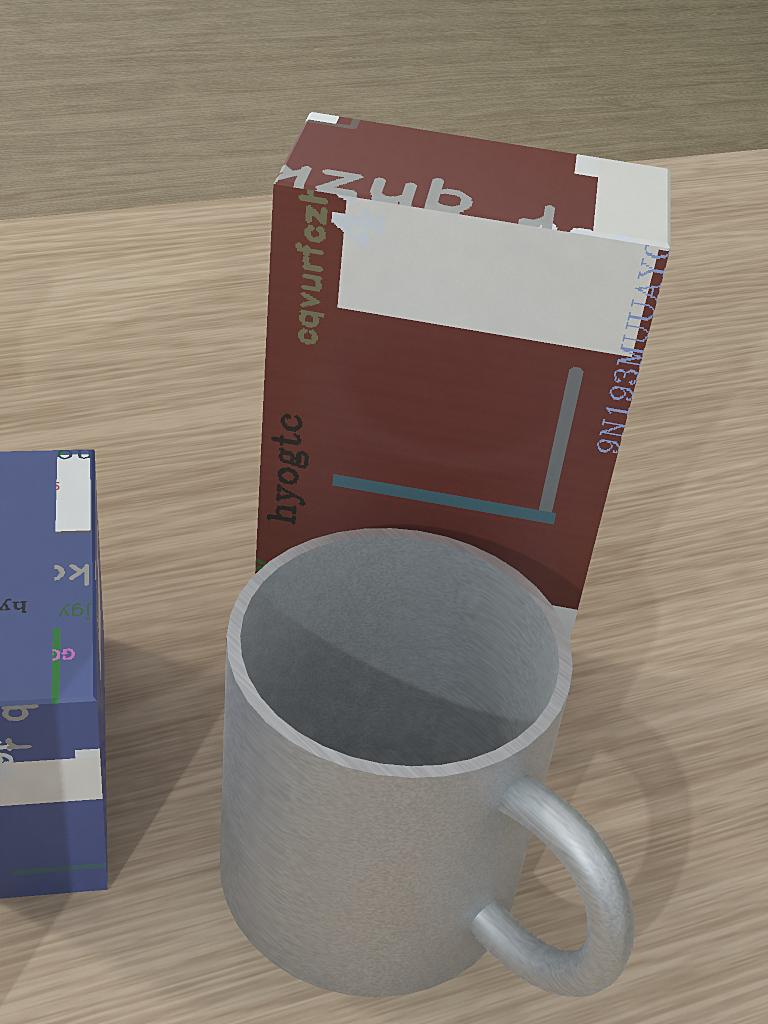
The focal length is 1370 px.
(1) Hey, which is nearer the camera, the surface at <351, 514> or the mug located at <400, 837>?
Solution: the mug located at <400, 837>
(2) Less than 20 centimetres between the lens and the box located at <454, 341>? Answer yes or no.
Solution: no
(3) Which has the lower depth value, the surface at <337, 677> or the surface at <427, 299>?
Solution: the surface at <427, 299>
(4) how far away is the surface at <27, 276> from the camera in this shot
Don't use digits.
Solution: fifty-seven centimetres
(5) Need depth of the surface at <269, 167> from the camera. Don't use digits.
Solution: two hundred twenty-one centimetres
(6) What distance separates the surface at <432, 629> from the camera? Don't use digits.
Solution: thirty-five centimetres
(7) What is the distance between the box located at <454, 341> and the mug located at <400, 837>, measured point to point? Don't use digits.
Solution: eleven centimetres
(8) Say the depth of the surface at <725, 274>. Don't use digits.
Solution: sixty-three centimetres
